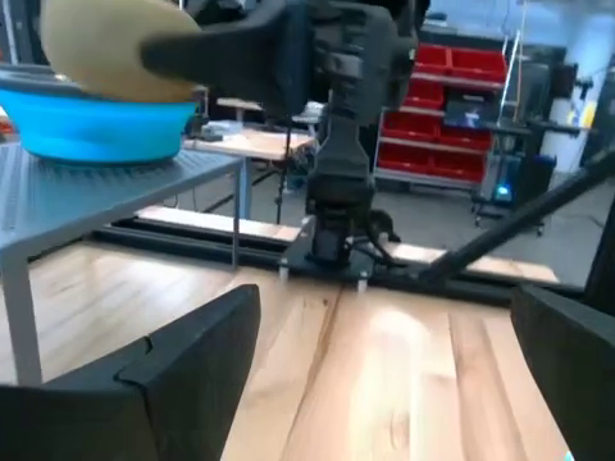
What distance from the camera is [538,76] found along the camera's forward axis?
3.630 m

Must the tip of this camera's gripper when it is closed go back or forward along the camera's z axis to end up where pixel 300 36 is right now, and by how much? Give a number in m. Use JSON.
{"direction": "forward", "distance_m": 0.101}

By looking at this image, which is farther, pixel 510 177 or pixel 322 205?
pixel 510 177

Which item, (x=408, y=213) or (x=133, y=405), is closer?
(x=133, y=405)

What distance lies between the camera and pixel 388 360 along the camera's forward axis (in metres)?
0.410

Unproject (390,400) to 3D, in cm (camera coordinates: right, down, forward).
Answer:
(7.3, 14.9, 35.7)

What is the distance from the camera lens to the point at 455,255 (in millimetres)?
525

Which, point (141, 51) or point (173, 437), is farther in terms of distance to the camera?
point (141, 51)

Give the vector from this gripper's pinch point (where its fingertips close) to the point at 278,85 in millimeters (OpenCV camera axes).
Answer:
(-37, -98, 117)

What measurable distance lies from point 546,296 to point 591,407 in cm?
2.5

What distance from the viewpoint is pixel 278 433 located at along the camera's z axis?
31.8 centimetres

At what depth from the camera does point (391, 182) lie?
4.263 meters

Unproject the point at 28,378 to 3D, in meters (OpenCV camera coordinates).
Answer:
(-0.171, 0.091, 0.273)

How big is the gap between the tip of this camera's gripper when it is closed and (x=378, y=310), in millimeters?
405

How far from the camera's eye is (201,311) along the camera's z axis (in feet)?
0.293

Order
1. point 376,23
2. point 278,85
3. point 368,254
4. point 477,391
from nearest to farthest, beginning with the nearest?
point 376,23
point 278,85
point 477,391
point 368,254

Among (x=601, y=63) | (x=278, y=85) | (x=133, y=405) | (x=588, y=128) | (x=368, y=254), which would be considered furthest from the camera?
(x=601, y=63)

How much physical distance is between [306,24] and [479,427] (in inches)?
12.85

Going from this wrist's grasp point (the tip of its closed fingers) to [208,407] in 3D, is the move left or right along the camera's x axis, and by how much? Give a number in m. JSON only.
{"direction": "left", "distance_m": 0.040}

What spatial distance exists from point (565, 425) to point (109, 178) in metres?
0.391

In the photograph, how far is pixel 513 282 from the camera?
1.813 ft

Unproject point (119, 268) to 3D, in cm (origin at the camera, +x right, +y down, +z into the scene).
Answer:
(-24.1, 4.9, 56.4)

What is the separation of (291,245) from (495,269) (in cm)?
31.9

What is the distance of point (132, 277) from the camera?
0.544 metres

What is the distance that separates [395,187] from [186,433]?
4.398 meters

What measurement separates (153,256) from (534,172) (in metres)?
3.559

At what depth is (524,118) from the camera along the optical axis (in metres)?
3.768
